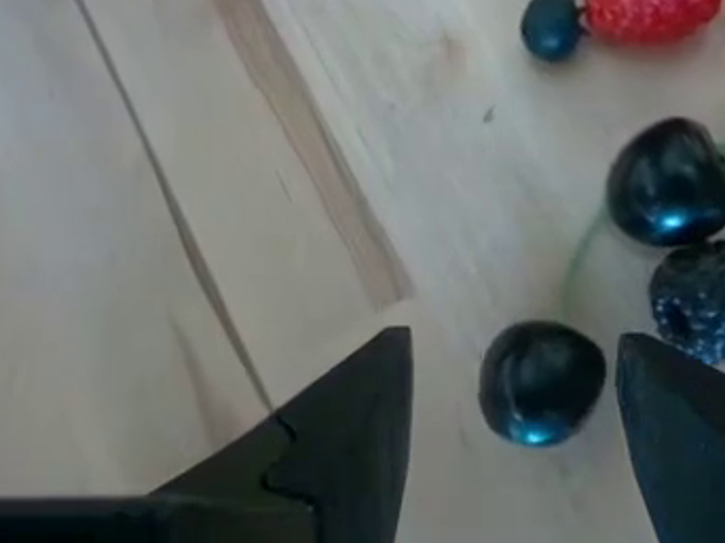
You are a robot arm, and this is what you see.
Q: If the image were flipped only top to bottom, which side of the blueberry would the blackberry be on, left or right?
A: Right
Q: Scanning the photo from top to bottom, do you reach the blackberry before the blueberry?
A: No
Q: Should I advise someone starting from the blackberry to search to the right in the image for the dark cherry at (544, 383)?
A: No
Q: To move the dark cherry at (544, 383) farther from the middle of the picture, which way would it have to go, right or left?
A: Right
